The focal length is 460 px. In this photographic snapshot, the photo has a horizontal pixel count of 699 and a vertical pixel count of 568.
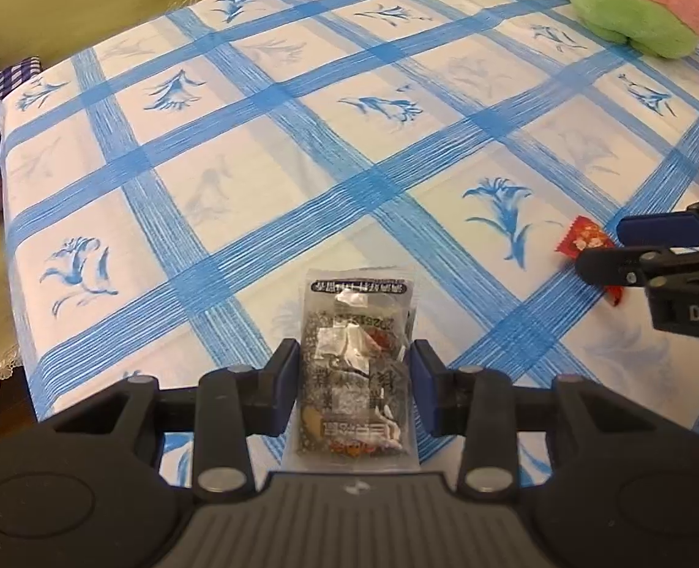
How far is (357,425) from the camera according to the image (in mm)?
142

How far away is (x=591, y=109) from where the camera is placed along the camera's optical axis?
12.31 inches

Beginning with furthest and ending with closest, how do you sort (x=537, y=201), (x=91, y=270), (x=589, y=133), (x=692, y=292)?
(x=589, y=133)
(x=537, y=201)
(x=91, y=270)
(x=692, y=292)

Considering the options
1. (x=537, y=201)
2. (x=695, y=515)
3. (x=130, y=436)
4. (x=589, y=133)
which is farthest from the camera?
(x=589, y=133)

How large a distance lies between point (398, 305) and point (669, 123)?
1.089ft

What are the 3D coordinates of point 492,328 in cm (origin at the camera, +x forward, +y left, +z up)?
(21.7, -7.0, -2.3)

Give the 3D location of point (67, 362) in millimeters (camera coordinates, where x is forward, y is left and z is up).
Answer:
(204, 147, -45)

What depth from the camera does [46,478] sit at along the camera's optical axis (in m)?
0.055

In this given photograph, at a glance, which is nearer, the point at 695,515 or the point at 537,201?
the point at 695,515

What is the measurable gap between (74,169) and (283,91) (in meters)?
0.167

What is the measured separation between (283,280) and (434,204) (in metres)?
0.098

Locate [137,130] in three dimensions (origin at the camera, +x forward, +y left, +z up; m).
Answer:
(0.299, 0.159, 0.111)

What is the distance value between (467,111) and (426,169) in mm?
74

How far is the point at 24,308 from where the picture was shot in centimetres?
22.3

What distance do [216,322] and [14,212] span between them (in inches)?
7.49

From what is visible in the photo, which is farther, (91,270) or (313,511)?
(91,270)

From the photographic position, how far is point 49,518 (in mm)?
48

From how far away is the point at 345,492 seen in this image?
0.061 meters

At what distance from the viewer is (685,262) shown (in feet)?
0.468

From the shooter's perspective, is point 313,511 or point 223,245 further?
point 223,245

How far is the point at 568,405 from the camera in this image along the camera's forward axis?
82 mm

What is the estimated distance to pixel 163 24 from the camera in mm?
391
